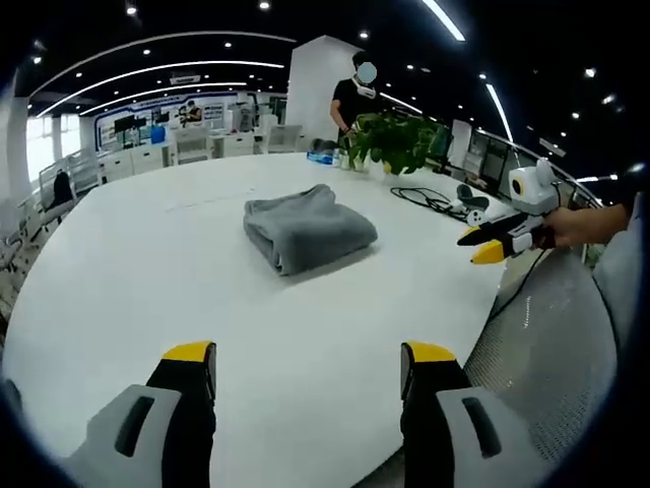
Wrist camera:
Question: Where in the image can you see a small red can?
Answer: Not visible.

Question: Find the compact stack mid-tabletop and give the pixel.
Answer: <309, 232>

